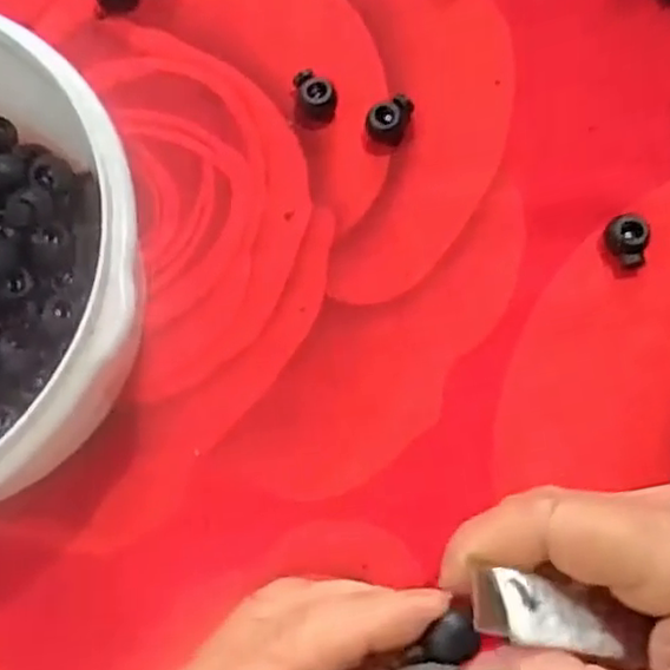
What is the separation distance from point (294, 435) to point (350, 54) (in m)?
0.15

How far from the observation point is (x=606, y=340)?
0.28m

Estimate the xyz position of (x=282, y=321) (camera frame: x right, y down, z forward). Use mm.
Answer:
(-19, -5, 284)

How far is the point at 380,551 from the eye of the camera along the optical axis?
0.27m

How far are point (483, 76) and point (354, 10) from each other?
0.197ft

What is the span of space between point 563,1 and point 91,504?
264mm

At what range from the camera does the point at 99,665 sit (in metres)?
0.26

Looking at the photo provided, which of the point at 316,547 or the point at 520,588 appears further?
the point at 316,547

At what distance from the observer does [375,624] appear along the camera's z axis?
0.19 metres

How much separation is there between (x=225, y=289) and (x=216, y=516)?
82 mm

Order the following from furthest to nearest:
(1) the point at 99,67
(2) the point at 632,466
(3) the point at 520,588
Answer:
(1) the point at 99,67, (2) the point at 632,466, (3) the point at 520,588

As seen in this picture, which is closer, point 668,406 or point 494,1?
point 668,406

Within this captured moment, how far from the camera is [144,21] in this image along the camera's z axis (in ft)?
1.02

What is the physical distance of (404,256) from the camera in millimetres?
287

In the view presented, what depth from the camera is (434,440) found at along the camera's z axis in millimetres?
275

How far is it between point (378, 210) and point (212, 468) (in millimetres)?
113

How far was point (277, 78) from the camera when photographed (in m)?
0.30

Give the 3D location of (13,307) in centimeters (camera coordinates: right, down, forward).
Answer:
(-10.9, -0.9, 26.1)

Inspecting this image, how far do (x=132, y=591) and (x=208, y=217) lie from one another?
0.14 m

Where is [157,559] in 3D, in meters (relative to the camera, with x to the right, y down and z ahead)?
(-0.061, 0.077, 0.266)

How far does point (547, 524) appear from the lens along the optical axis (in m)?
0.19

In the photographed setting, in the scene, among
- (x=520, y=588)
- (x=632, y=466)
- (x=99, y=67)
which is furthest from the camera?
(x=99, y=67)

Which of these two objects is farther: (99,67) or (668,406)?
(99,67)
